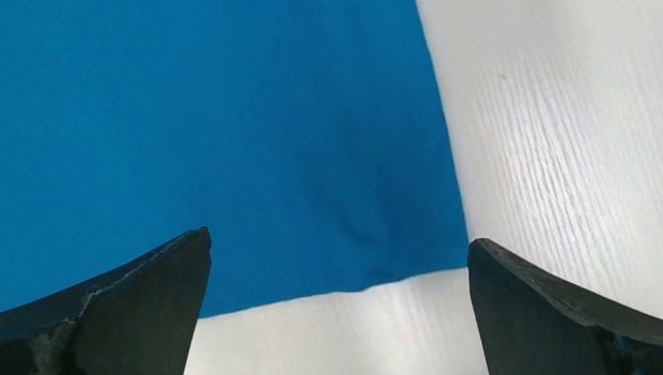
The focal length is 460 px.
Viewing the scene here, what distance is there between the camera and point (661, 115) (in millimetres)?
226

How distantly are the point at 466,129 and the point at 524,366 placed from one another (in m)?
0.17

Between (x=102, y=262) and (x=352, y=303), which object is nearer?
(x=352, y=303)

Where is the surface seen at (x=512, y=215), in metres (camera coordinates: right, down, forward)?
(0.098, 0.015, 0.247)

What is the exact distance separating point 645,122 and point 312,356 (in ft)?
0.74

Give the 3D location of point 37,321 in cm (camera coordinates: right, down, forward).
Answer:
(-4.9, 2.2, 7.8)

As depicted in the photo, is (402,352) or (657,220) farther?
(402,352)

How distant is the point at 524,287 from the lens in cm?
10.1

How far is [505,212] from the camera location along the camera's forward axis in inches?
9.75

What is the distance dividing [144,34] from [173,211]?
0.11 m

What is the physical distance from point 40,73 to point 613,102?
33.6 cm

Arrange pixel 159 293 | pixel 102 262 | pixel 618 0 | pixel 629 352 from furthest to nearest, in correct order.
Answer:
pixel 102 262 → pixel 618 0 → pixel 159 293 → pixel 629 352

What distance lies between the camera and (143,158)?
0.947ft

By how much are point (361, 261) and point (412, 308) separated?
1.57 inches

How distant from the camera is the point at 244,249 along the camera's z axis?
28.1 cm

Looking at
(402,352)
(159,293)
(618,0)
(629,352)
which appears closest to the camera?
(629,352)

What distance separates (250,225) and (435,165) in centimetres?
11.4

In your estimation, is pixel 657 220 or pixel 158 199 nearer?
pixel 657 220

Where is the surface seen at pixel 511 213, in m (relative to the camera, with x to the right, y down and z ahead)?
(0.098, 0.014, 0.247)

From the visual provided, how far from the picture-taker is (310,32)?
25.9 cm

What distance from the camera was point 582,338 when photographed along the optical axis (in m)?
0.08

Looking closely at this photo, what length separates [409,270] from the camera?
0.861 ft

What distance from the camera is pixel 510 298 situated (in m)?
0.11
